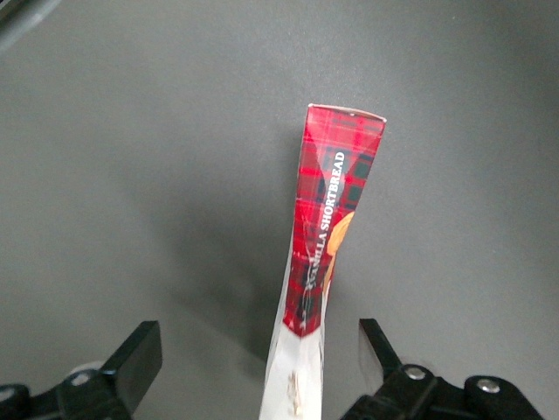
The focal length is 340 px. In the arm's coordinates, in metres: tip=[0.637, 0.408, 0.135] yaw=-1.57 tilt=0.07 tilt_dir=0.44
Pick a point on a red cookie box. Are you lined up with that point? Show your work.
Red cookie box: pixel (332, 211)
Where the gripper would land: (271, 259)
Offset right in the image: about 0.039 m
Offset up in the image: about 0.052 m
Image right, in the arm's axes = (cos(yaw), sin(yaw)) = (cos(-1.57), sin(-1.57)) = (0.001, -1.000)
Image up, in the arm's axes = (-sin(yaw), cos(yaw)) = (1.000, 0.001)
Move = offset right * image right + offset up * image up = 0.039 * (0.001, -1.000) + 0.052 * (1.000, 0.001) = (0.052, -0.039) m
Goal = tip + move = (0.637, 0.408) + (0.052, -0.039) = (0.689, 0.369) m
Distance to move = sqrt(0.052^2 + (-0.039)^2) = 0.065 m
Lined up (within 0.02 m)? 0.065 >= 0.02, so no
